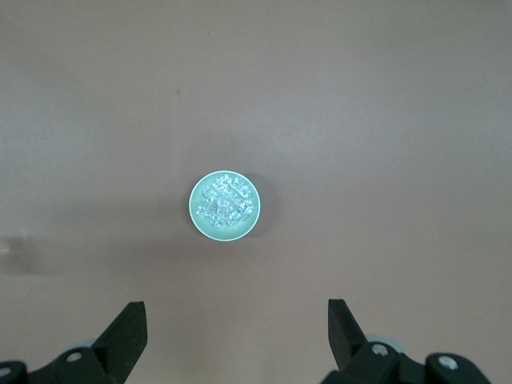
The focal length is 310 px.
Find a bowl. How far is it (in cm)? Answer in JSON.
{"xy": [228, 234], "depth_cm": 60.8}
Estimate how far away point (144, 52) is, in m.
0.605
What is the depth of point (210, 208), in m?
0.610
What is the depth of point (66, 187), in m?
0.629
